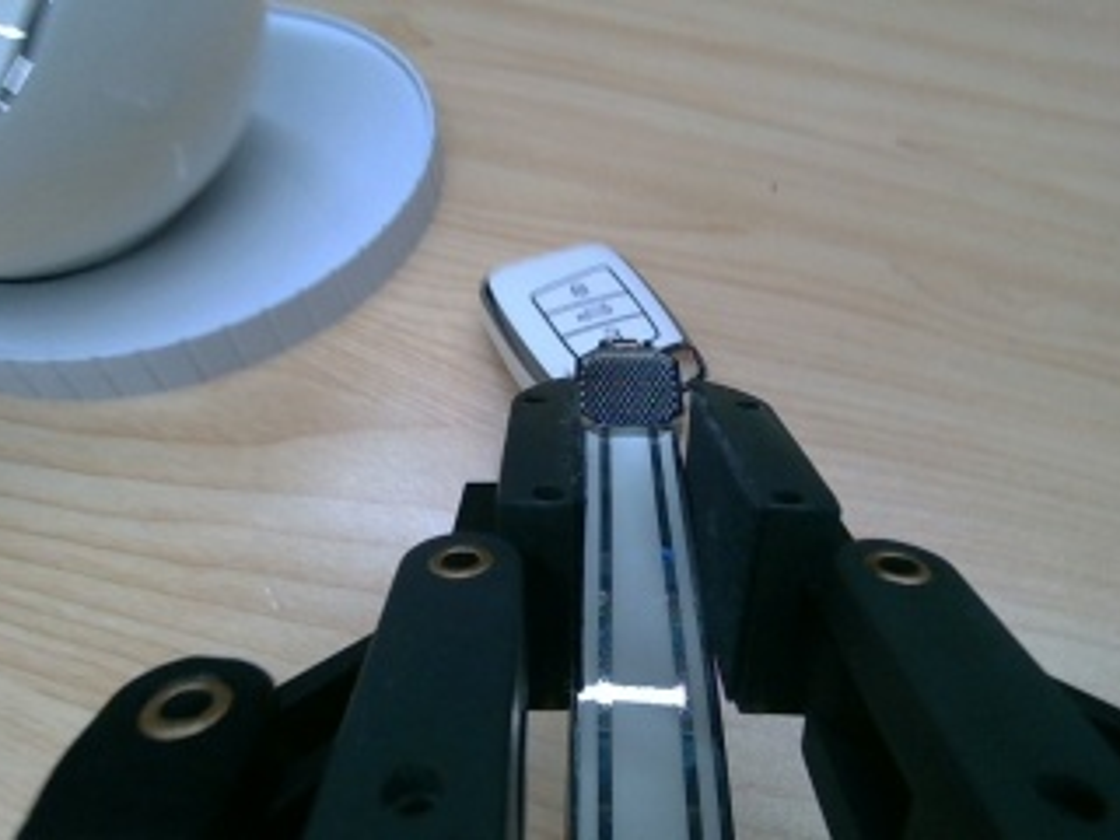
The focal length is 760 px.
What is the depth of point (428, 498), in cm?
17.5
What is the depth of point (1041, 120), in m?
0.265
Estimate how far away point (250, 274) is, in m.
0.195
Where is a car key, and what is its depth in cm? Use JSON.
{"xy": [586, 316], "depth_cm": 18.5}
